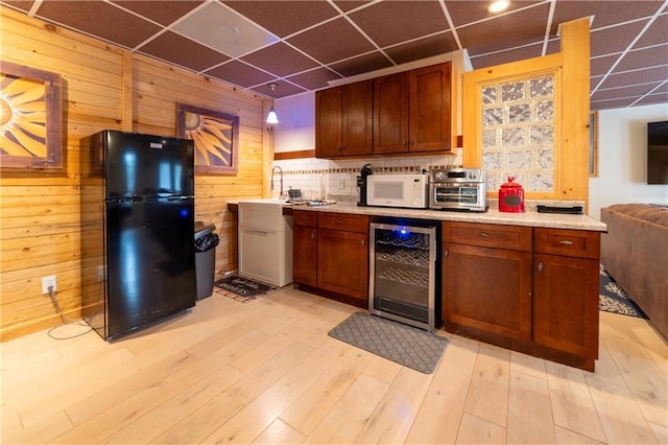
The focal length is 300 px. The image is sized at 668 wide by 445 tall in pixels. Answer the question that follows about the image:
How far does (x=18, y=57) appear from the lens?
7.43 feet

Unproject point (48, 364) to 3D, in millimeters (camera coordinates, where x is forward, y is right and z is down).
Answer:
(2010, -1883, 933)

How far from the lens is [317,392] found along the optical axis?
175cm

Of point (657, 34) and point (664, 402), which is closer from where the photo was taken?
point (664, 402)

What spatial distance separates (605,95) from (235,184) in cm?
520

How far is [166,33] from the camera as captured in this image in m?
2.57

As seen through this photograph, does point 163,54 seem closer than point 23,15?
No

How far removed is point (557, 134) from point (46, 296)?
4416mm

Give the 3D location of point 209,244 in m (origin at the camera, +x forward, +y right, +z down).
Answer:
(3.10, -1.27, 0.23)

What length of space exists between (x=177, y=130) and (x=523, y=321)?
3614mm

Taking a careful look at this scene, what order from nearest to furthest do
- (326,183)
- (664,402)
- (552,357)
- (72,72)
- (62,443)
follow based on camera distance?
(62,443), (664,402), (552,357), (72,72), (326,183)

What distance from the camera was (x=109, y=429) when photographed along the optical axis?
147 centimetres

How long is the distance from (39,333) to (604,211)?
619 centimetres

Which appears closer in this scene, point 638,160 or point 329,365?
point 329,365

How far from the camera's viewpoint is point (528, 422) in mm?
1514

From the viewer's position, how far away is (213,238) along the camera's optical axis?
3170 millimetres

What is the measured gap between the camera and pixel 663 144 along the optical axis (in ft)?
14.6

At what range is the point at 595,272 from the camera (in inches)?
72.5

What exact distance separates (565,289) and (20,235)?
391 cm

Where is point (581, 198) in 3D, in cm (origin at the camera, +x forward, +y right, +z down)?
(245, 200, -19)

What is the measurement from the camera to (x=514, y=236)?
2.08 m

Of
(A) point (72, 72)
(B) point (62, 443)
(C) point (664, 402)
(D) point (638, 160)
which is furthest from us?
(D) point (638, 160)

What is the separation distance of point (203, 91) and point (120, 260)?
7.12 ft
